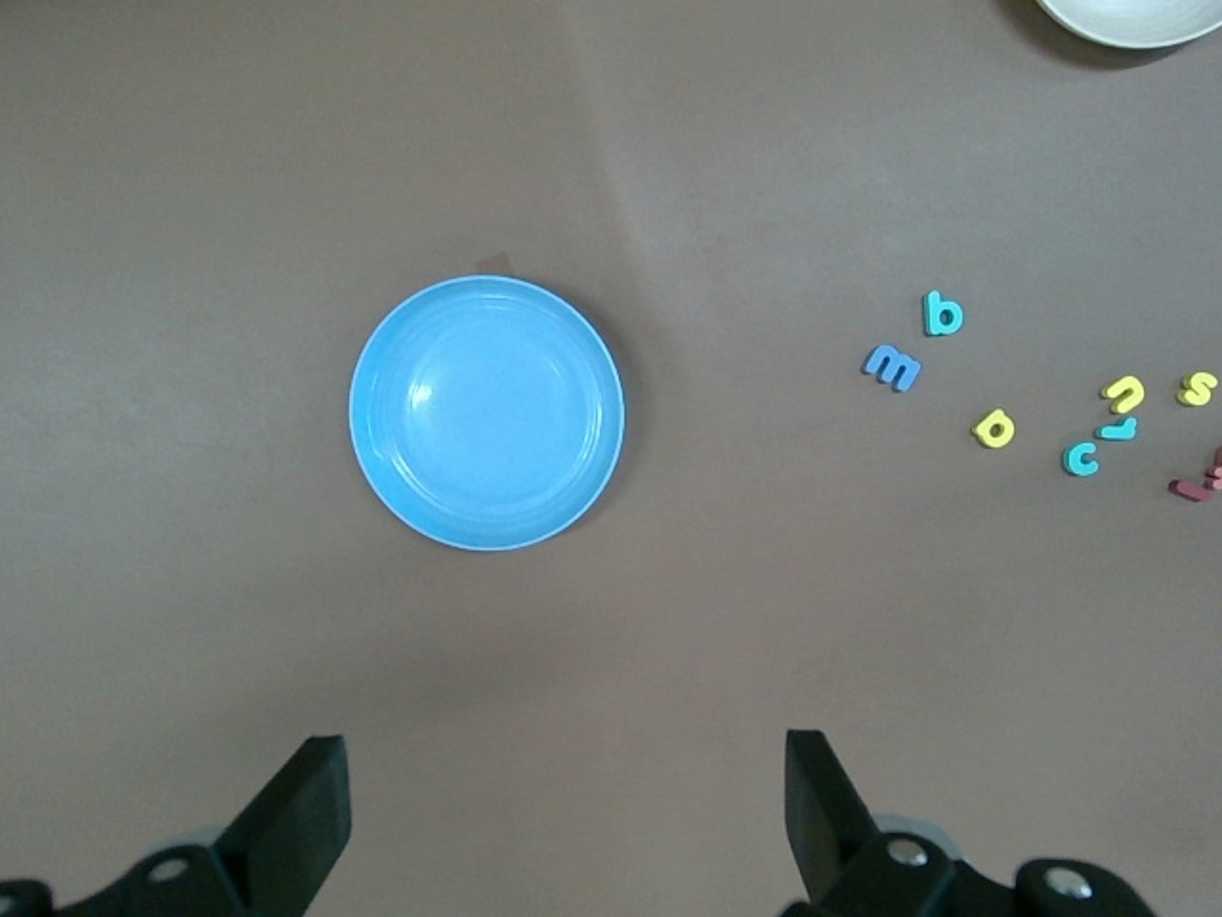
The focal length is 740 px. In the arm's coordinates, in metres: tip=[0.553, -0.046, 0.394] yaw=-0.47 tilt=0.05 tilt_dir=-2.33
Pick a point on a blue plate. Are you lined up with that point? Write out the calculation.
Blue plate: pixel (485, 409)
Spot straight below the gripper: (610, 481)
Error right in the image ≈ -0.092 m
Error up in the image ≈ 0.053 m
Image right, in the arm's axes = (cos(yaw), sin(yaw)) = (cos(-0.47), sin(-0.47)) = (0.892, -0.453)
Image up, in the arm's axes = (-sin(yaw), cos(yaw)) = (0.453, 0.892)
Move = error right × image right + error up × image up = -0.092 × (0.892, -0.453) + 0.053 × (0.453, 0.892) = (-0.058, 0.089) m
Target = tip + move = (0.553, -0.046) + (-0.058, 0.089) = (0.495, 0.043) m
Length of the move = √((-0.058)² + 0.089²) = 0.106 m
Lined up (within 0.02 m)? 0.106 ≥ 0.02, so no
